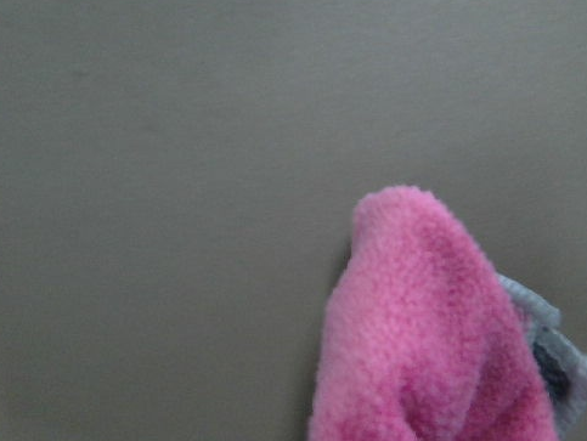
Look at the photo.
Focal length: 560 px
- nearest pick (the surface at <252, 184>, the surface at <512, 396>): The surface at <512, 396>.
- depth of the surface at <556, 371>: 16.1 centimeters.
- sensor-to-surface at <297, 102> distance: 17.3 centimeters.
- estimated depth of the surface at <85, 218>: 17.5 centimeters.
- measured distance the surface at <556, 371> to the surface at <252, 184>: 10.5 centimeters.
